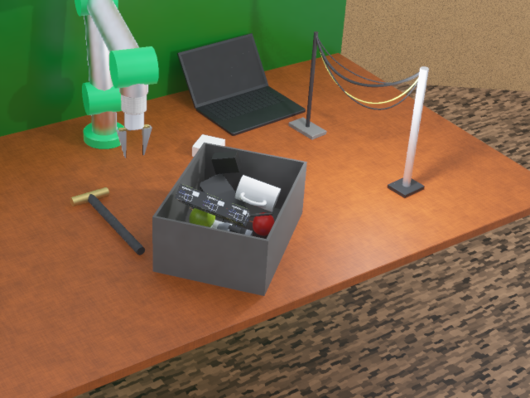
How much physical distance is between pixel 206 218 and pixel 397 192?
656 mm

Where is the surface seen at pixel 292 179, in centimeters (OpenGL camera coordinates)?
(7.7, 5.4, -276.7)

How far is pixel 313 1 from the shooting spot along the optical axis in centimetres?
355.8

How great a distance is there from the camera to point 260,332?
3.788m

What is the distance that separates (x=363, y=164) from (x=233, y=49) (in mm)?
665

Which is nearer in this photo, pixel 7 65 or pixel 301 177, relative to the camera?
pixel 301 177

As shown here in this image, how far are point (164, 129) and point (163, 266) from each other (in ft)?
2.490

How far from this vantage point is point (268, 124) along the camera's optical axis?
3.251 metres

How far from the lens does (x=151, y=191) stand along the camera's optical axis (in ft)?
9.428

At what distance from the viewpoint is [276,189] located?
2654mm

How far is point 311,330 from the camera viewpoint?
381.7 centimetres

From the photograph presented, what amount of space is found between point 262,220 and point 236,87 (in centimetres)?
84.2

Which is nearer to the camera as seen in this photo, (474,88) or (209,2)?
(209,2)

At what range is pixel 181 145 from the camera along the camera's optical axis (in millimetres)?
3107

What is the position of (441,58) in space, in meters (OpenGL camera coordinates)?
(0.996, 0.791, -5.583)

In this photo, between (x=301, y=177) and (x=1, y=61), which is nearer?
(x=301, y=177)

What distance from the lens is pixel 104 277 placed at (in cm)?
252.7
